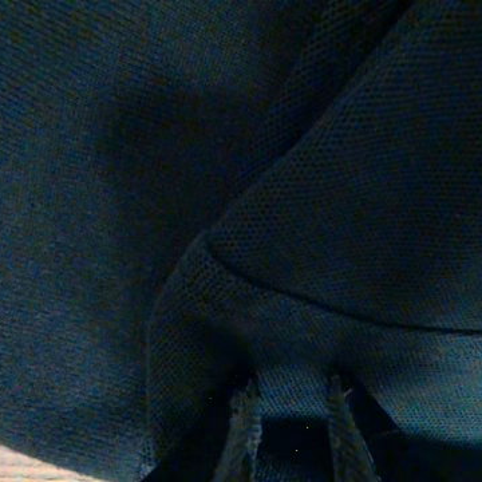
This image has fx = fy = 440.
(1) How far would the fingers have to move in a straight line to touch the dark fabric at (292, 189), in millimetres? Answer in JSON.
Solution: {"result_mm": 45}
